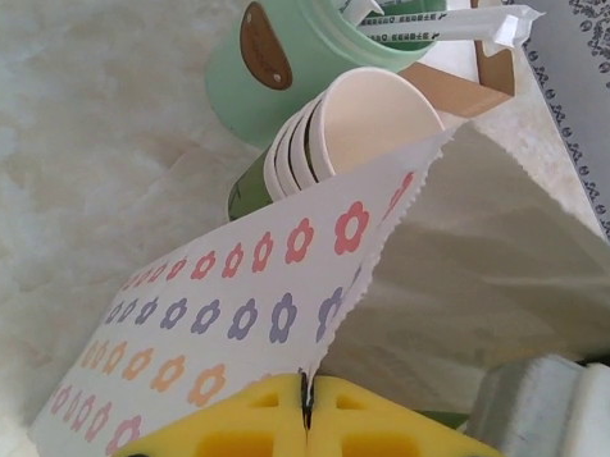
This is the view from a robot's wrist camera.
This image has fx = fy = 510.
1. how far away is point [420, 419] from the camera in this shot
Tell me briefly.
Maybe 7.5 cm.
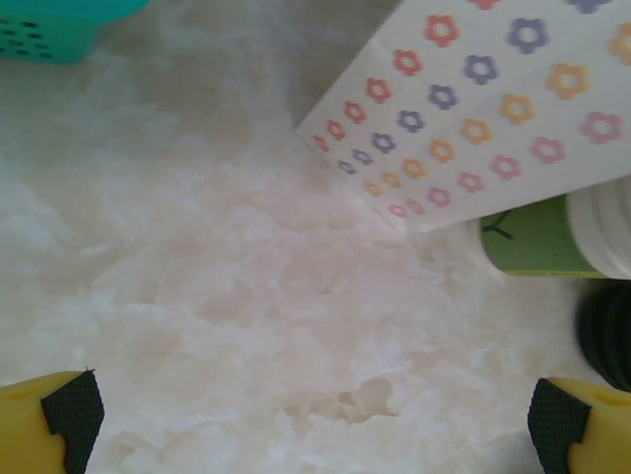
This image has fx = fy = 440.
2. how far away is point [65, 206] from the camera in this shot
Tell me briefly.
Maybe 23.8 cm.
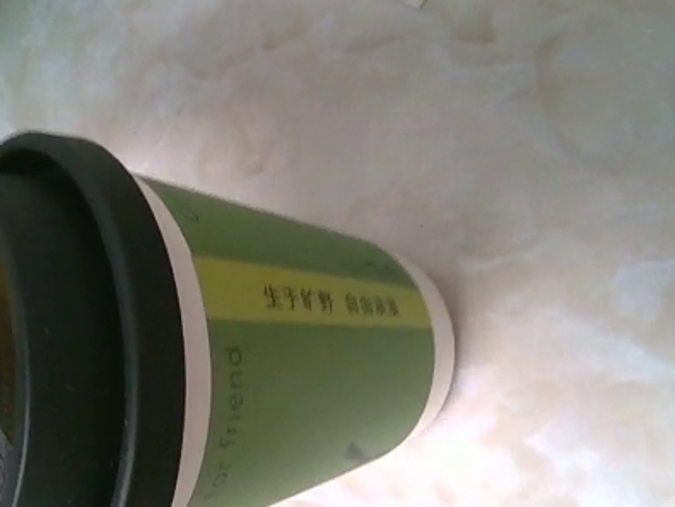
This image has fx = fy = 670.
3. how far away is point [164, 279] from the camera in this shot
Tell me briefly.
Maybe 10.2 cm.
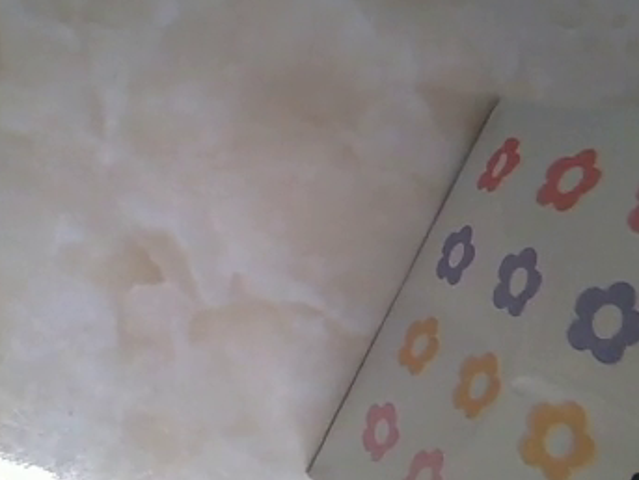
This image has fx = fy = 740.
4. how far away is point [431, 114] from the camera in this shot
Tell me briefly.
Maybe 18.3 cm.
